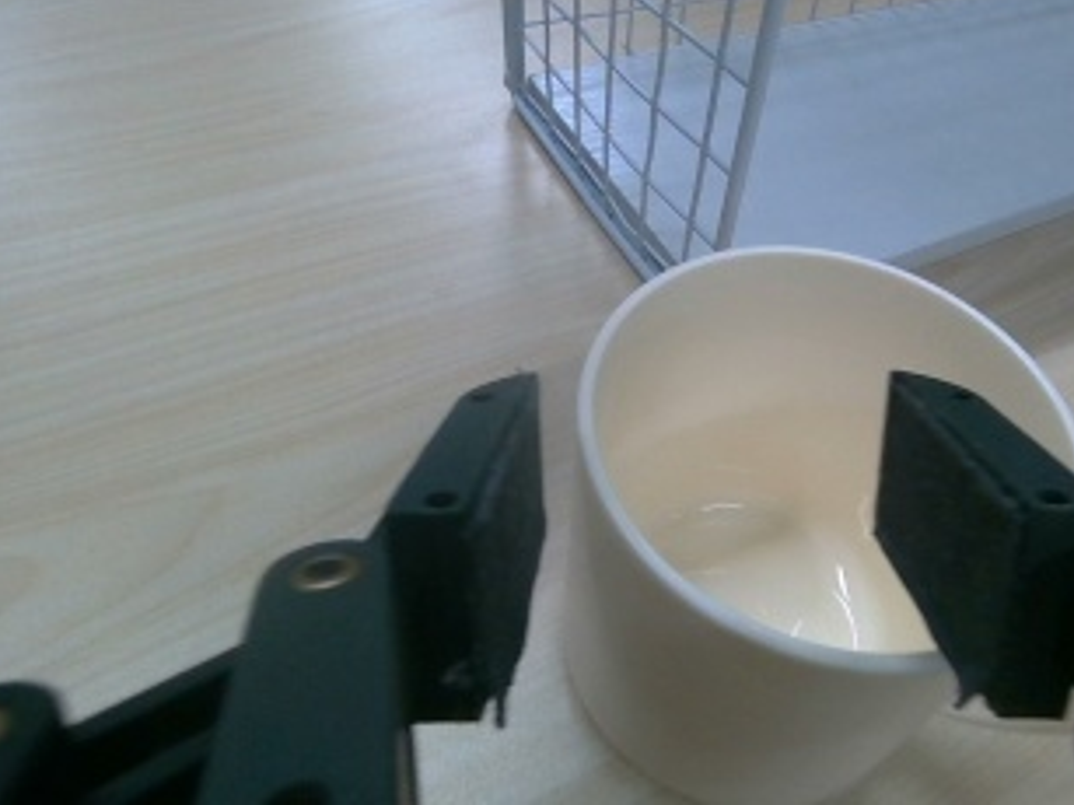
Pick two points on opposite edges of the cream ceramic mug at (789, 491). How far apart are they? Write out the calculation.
Physical span: about 11.8 cm
Endpoints: (623, 754), (923, 281)
Apparent span = sqrt((923 - 623)^2 + (754 - 281)^2) = 560 px
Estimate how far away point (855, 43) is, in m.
0.36
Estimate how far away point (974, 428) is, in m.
0.09
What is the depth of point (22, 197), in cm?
26.3
